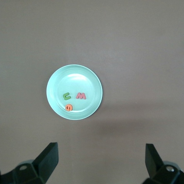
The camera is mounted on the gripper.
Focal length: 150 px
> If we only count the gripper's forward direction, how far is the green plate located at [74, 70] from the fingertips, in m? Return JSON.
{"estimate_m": 0.386}
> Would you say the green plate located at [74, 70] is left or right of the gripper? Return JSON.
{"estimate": "left"}
